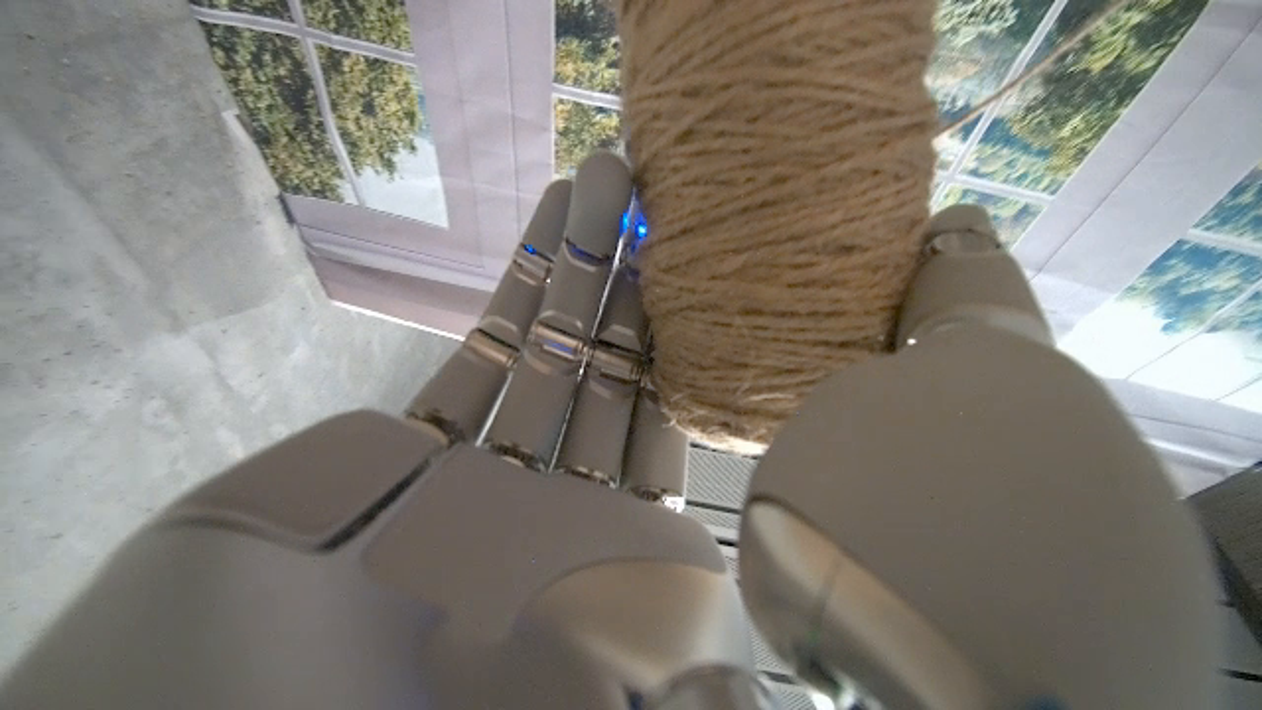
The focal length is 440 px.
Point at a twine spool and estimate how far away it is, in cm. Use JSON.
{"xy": [777, 105], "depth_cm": 7.8}
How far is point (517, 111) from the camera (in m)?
0.51
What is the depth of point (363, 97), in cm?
51.7
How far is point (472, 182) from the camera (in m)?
0.58
